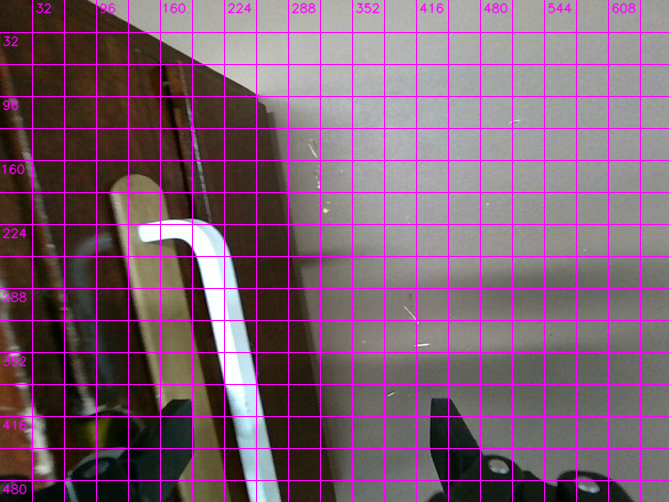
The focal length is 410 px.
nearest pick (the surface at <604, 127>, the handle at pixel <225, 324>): the handle at pixel <225, 324>
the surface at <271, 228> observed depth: 27.5 cm
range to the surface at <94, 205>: 14.8 cm
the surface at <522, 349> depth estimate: 28.3 cm
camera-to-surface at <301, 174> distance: 30.3 cm
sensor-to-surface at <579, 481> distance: 9.6 cm
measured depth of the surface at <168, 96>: 20.0 cm
